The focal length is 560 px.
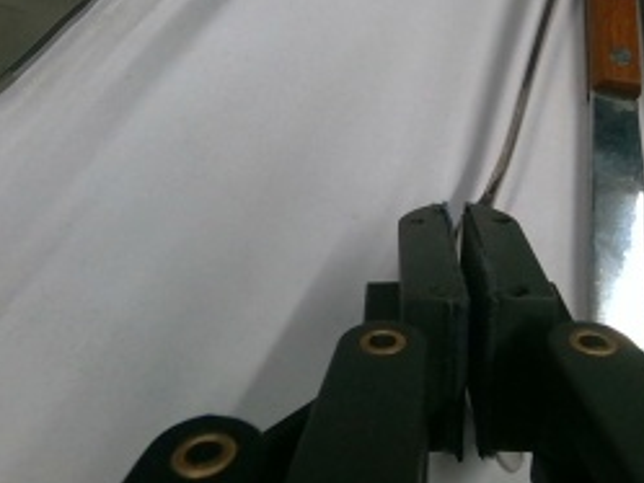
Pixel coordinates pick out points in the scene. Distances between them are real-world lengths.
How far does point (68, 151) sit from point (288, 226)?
0.055 meters

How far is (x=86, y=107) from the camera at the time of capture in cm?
14.5

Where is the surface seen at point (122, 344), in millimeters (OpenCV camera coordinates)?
(-40, 21, 123)

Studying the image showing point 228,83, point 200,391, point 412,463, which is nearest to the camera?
point 412,463

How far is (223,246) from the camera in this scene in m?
0.131

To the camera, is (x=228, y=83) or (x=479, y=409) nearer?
(x=479, y=409)

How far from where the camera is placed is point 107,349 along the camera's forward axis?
0.123 metres

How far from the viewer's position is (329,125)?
5.60 inches

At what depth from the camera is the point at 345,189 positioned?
5.33 inches

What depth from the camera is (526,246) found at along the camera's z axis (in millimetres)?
86

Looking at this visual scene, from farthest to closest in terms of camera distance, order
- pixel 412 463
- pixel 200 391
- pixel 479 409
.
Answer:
1. pixel 200 391
2. pixel 479 409
3. pixel 412 463

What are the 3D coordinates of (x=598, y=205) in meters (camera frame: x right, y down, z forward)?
(0.067, -0.009, 0.127)

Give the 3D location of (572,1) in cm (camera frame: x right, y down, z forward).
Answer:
(7.6, -7.3, 15.8)

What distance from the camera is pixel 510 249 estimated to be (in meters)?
0.086

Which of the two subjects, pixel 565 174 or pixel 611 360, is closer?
pixel 611 360

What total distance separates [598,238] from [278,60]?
0.094 meters

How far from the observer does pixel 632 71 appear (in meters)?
0.135

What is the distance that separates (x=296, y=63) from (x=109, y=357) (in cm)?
8.4

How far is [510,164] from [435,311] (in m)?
0.073

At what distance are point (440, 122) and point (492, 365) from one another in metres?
0.082

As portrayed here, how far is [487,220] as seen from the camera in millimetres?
95

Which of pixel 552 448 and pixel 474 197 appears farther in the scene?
pixel 474 197

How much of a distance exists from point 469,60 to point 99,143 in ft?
0.319
